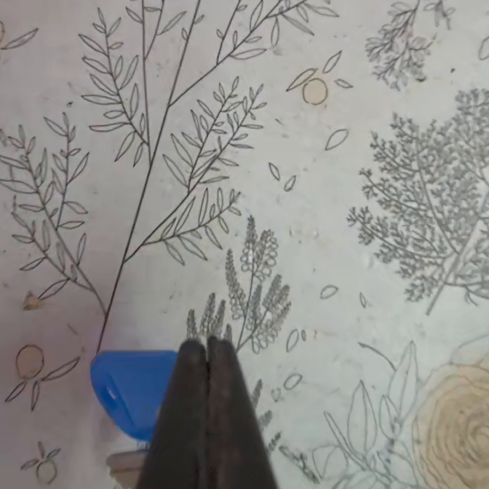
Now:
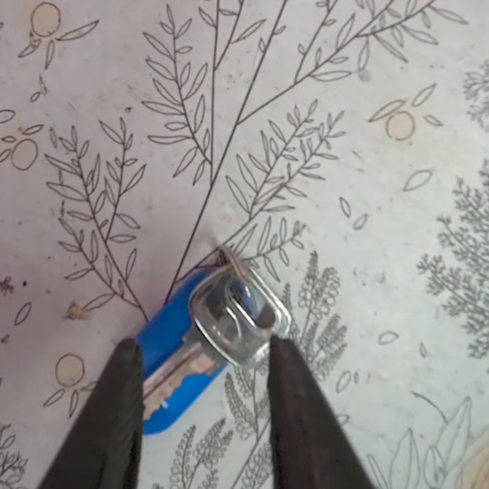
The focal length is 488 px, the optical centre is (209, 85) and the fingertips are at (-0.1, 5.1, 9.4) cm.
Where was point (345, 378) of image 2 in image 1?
[293, 337]
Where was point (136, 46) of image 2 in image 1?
[73, 47]
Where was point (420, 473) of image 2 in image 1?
[377, 425]
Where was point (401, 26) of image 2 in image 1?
[304, 4]
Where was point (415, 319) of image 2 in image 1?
[351, 270]
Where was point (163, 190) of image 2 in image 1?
[106, 174]
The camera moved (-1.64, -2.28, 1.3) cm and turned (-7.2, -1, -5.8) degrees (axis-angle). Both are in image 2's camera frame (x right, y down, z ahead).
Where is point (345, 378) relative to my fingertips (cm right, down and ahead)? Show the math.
Match in image 1: (293, 337)
Lens distortion: small
Corrected for the turn = (293, 337) rotated by (7.2, 1, 5.8) degrees = (275, 271)
Disparity in y = 271 - 378 = -107 px
Pixels from centre = 271 - 85 = 186 px
Depth = (focal length · move down - pixels from centre · move ahead) / disparity = (488 · (-2.28) - 186 · 1.3) / (-107) = (-1112.64 - 241.8) / (-107) = -1354.44 / (-107) = 12.7 cm
Right of the camera ≈ 3.5 cm
Down from the camera ≈ 7.2 cm
From the fingertips = (right, down, depth) - fingertips = (3.5, 7.2, 12.7) - (-0.1, 5.1, 9.4) = (3.6, 2.1, 3.3) cm
Between the fingers? no
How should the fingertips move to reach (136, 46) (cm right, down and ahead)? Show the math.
Match in image 1: (73, 47)
Lens distortion: small
Corrected for the turn = (73, 47) rotated by (7.2, 1, 5.8) degrees = (87, -29)
Disparity in y = -29 - 46 = -75 px
Pixels from centre = -29 - 85 = -114 px
Depth = (focal length · move down - pixels from centre · move ahead) / disparity = (488 · (-2.28) - (-114) · 1.3) / (-75) = (-1112.64 - (-148.2)) / (-75) = -964.44 / (-75) = 12.9 cm
Right of the camera = (x - centre x) · depth / focal length = (136 - 209) · 12.9 / 488 = -1.9 cm
Down from the camera = (y - centre y) · depth / focal length = (46 - 85) · 12.9 / 488 = -1.0 cm
From the fingertips = (right, down, depth) - fingertips = (-1.9, -1.0, 12.9) - (-0.1, 5.1, 9.4) = (-1.8, -6.1, 3.5) cm
Between the fingers? no
